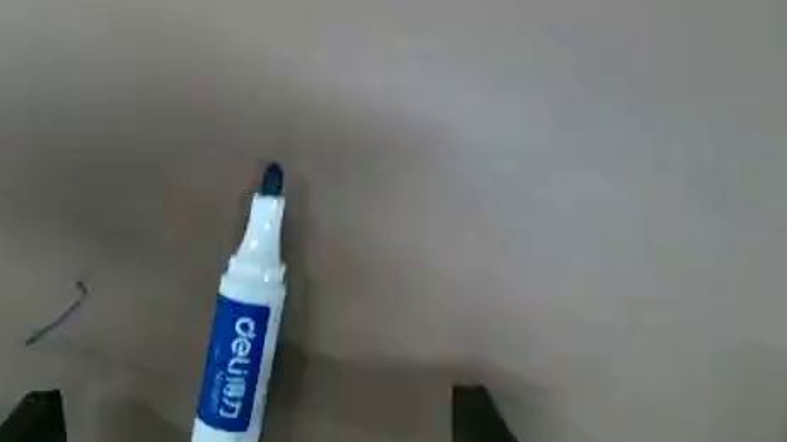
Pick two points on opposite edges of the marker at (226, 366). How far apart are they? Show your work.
True size ≈ 1.5 cm
Edge pixels: (203, 362), (271, 374)
Apparent size = √((271 - 203)² + (374 - 362)²) = 69 px
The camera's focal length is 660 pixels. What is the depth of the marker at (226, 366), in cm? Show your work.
Distance from the camera = focal length × true size / apparent size = 660 × 1.5 / 69 = 14.3 cm
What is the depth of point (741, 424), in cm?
14.9
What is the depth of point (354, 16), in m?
0.153
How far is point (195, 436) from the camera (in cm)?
14.6
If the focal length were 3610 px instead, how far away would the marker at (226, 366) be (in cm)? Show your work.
Distance from the camera = focal length × true size / apparent size = 3610 × 1.5 / 69 = 78.5 cm
